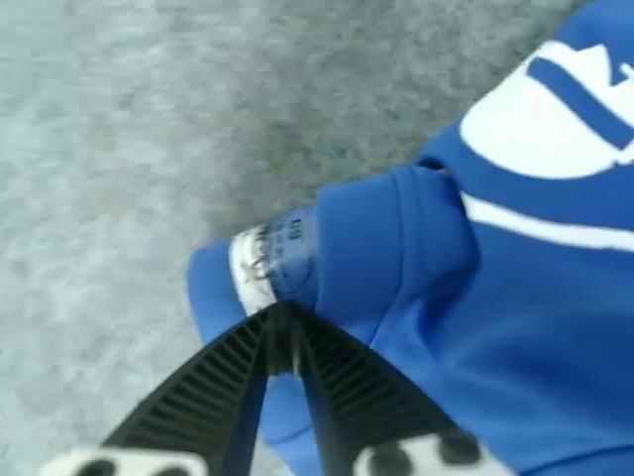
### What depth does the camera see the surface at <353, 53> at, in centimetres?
~13.1 centimetres

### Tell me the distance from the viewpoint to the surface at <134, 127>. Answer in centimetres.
~14.5 centimetres

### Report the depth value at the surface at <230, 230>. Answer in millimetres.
~146 millimetres

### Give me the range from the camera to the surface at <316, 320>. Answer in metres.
~0.120 metres

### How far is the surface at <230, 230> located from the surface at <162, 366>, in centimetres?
~5.6 centimetres

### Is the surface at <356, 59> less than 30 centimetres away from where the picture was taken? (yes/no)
Yes

